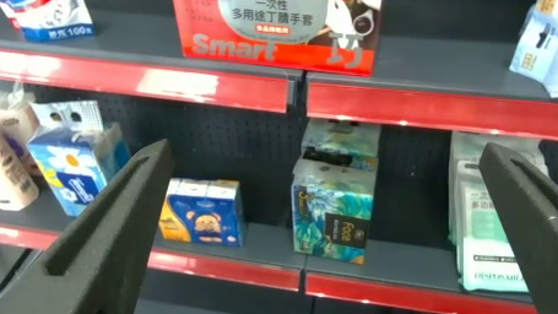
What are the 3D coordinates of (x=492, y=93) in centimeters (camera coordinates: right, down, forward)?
(23.6, -6.9, 43.5)

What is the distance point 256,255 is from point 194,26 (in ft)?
1.417

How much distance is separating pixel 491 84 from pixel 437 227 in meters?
0.418

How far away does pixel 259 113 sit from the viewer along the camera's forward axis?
0.875 meters

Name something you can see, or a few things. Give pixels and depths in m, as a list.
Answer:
- teal carton (334, 190): 0.623 m
- red box (275, 6): 0.449 m

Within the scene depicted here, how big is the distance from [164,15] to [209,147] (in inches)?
15.79

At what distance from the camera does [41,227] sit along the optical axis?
2.691 ft

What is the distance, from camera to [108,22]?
596 mm

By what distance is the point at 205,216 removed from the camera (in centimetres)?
71.4

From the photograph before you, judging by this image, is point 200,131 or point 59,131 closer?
point 59,131

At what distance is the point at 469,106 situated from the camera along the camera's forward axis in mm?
440

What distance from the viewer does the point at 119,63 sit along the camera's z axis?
20.08 inches

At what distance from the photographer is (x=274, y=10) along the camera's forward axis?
0.452m

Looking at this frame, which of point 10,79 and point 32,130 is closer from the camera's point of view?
point 10,79

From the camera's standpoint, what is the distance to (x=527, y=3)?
24.38 inches

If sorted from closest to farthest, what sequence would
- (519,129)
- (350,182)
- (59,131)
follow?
(519,129) < (350,182) < (59,131)

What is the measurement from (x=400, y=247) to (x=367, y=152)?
21.8cm

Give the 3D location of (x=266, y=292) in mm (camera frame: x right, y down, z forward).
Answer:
(-28, 360, 1064)
